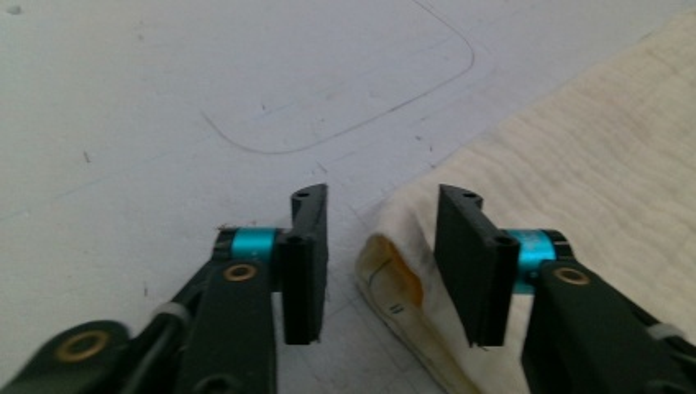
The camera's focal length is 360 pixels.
**Question:** How much more distant from the viewpoint is the point at column 235, row 23 than the folded cream cloth located at column 394, row 271?
**Answer:** about 8.4 centimetres

**Question:** What depth does the camera see the point at column 35, row 214 at?
**Answer:** about 11.1 centimetres

**Question:** quick check: the point at column 455, row 176 or the point at column 297, row 316 closer to cam?
**Answer:** the point at column 297, row 316

**Question:** Need the farther of the point at column 512, row 194 and the point at column 146, row 256 from the camera.
**Answer:** the point at column 512, row 194

**Question:** Where along the depth axis is the point at column 91, row 289, counting from the camera?
**Answer:** about 10.0 centimetres

**Question:** Between the point at column 91, row 289 and the folded cream cloth located at column 394, row 271, how far is it?
**Answer:** about 8.6 centimetres

